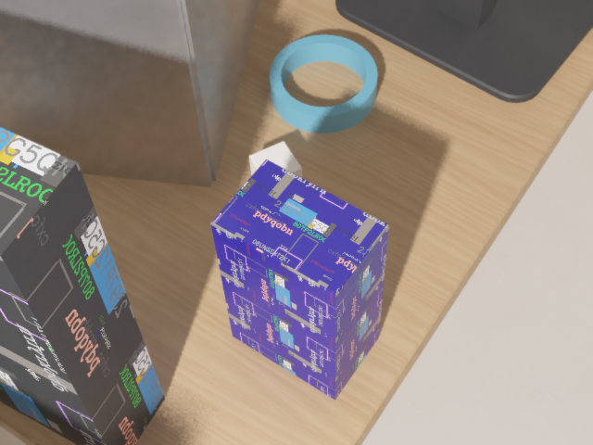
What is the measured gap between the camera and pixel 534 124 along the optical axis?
844 millimetres

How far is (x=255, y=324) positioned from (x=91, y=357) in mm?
152

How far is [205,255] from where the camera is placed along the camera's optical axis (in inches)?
30.71

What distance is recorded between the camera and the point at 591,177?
1.765 metres

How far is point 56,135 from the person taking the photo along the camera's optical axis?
0.788 metres

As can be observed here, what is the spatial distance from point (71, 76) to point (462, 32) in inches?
14.70

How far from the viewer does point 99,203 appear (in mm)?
812

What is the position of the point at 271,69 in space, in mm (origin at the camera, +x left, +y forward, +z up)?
(23, 856, 136)

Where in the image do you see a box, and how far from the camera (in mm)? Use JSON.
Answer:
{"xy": [301, 275], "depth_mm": 582}

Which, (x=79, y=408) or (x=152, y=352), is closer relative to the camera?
(x=79, y=408)

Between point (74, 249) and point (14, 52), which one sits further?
point (14, 52)

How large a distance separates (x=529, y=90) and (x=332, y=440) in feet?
1.205

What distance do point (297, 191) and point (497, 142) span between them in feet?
0.932

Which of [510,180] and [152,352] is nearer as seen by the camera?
[152,352]

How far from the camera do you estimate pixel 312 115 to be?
82.6 centimetres

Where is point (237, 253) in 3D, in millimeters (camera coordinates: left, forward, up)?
(38, 615, -20)

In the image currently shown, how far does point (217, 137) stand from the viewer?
0.804 meters

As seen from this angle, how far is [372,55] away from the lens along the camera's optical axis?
2.936ft
